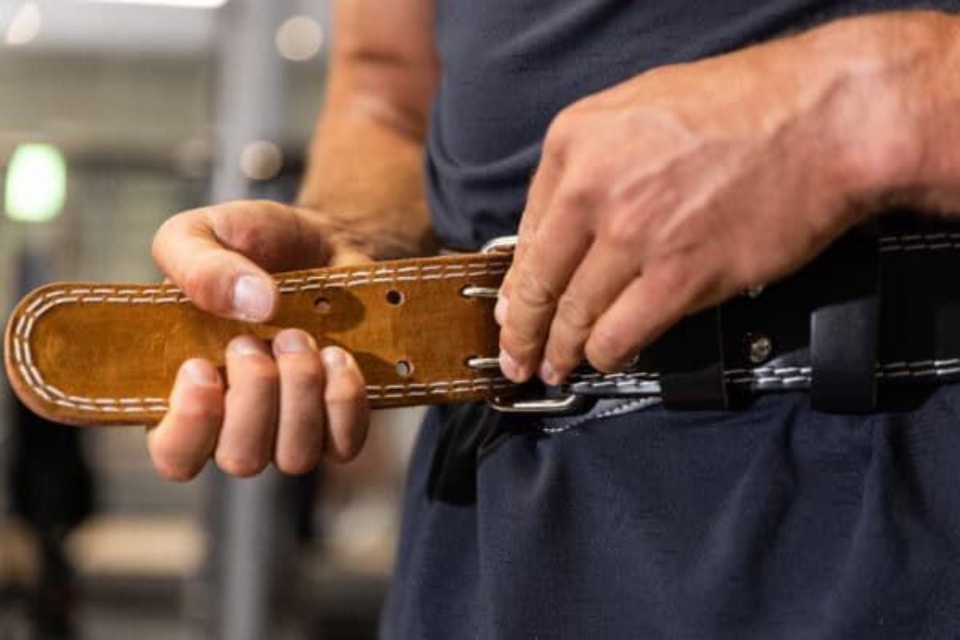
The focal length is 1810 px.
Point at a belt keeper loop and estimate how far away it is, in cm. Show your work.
Position in the image: (847, 327)
Edge pixels: (839, 412), (858, 228)
Apparent size = √((858 - 839)² + (412 - 228)²) = 185 px
Real size ≈ 7.5 cm
Distance = focal length × real size / apparent size = 1810 × 7.5 / 185 = 73.4 cm
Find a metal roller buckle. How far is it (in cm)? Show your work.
Position in the image: (493, 364)
Edge pixels: (480, 250), (543, 415)
Apparent size = √((543 - 480)² + (415 - 250)²) = 177 px
Real size ≈ 7.8 cm
Distance = focal length × real size / apparent size = 1810 × 7.8 / 177 = 79.8 cm
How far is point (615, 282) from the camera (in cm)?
71.2
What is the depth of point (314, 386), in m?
0.769
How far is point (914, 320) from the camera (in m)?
0.744
